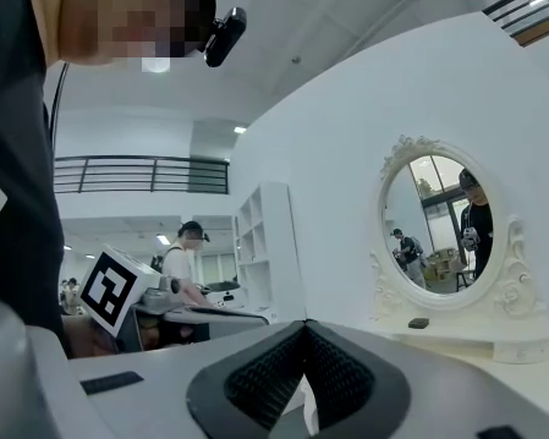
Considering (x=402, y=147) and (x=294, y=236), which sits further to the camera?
(x=294, y=236)

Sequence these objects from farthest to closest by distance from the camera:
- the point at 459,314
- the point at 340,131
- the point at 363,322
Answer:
1. the point at 340,131
2. the point at 363,322
3. the point at 459,314

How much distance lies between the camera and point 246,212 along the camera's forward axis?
187.9 centimetres

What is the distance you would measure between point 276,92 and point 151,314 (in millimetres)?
5407

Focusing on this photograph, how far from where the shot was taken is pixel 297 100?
1512 mm

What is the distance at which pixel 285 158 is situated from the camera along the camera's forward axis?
1.631 metres

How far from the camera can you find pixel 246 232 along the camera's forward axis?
188.7 cm

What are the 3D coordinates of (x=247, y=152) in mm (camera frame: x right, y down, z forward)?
(-409, -983, 2662)

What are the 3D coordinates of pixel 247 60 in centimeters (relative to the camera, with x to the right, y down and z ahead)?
(-76.6, -372.0, 365.0)

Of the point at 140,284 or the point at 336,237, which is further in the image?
the point at 336,237

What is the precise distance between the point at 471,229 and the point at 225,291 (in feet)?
8.579

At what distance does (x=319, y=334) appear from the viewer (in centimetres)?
8.8

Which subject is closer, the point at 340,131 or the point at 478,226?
the point at 478,226

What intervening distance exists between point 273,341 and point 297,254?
1.368 m

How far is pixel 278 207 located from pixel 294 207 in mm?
132

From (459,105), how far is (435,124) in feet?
0.386

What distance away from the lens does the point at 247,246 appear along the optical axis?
191.9 centimetres

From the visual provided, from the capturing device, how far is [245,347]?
0.076 meters

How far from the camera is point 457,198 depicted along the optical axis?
48.4cm

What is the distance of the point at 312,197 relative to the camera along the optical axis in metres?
1.253

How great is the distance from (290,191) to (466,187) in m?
1.224

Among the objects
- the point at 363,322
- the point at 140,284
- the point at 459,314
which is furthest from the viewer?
the point at 363,322

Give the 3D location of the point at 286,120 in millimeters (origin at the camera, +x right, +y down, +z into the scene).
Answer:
(95, -957, 1670)
